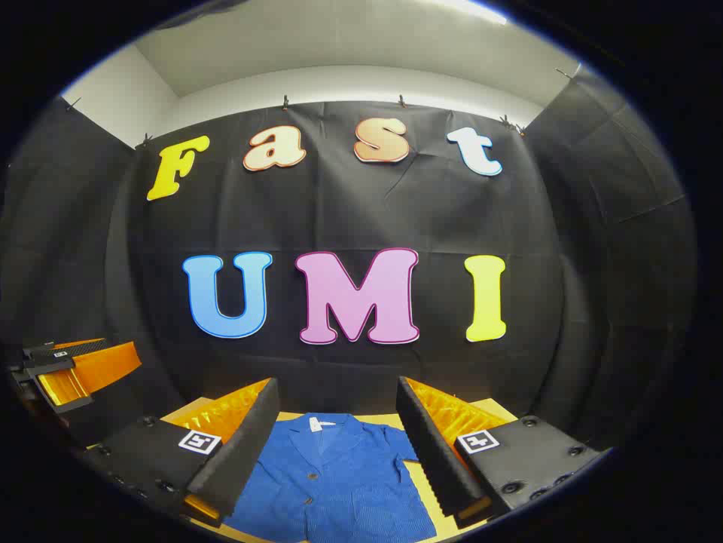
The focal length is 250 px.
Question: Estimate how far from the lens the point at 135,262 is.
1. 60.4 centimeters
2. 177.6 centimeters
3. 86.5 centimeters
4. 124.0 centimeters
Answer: 1

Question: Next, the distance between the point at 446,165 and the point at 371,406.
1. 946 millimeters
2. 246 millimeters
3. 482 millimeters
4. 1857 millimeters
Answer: 1

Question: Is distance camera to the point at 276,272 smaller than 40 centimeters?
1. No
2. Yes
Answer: 1

